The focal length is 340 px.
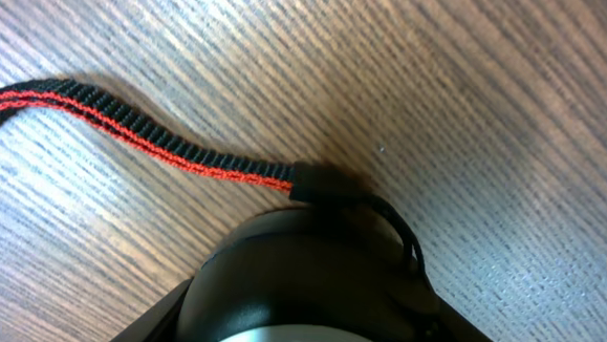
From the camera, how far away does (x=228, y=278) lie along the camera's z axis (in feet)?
0.226

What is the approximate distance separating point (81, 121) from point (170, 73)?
0.026m

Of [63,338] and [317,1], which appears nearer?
[317,1]

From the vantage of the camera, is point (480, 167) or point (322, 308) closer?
point (322, 308)

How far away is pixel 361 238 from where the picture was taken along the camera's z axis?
0.082 meters

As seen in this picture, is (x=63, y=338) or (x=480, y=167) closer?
(x=480, y=167)

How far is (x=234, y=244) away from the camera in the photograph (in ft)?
0.258

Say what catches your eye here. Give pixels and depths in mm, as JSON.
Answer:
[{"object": "black-red strap", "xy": [126, 127], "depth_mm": 80}]

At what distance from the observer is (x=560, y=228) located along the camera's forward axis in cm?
9.1

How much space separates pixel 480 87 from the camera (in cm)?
7.9

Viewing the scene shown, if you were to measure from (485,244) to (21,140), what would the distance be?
124 millimetres

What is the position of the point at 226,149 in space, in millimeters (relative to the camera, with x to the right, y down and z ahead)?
(-19, -5, 84)

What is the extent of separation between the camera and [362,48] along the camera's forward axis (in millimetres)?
76

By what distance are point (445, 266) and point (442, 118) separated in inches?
1.70

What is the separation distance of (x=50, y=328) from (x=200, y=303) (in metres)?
0.073

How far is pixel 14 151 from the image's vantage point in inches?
3.33

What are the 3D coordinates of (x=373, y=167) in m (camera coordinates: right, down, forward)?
(0.018, -0.001, 0.086)

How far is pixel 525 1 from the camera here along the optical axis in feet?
0.239
